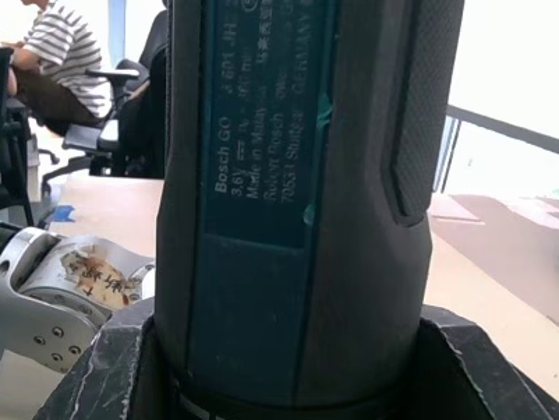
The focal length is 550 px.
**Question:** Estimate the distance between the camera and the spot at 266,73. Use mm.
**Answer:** Close to 62 mm.

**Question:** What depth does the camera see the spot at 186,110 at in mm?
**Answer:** About 65 mm.

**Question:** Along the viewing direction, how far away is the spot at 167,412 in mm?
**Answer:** 78 mm or so.

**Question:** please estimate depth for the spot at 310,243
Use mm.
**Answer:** Roughly 64 mm from the viewpoint.

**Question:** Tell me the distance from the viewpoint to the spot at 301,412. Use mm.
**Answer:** It's about 69 mm away.

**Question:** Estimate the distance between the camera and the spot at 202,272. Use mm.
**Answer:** Close to 68 mm.

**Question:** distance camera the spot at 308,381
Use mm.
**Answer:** Roughly 68 mm from the viewpoint.

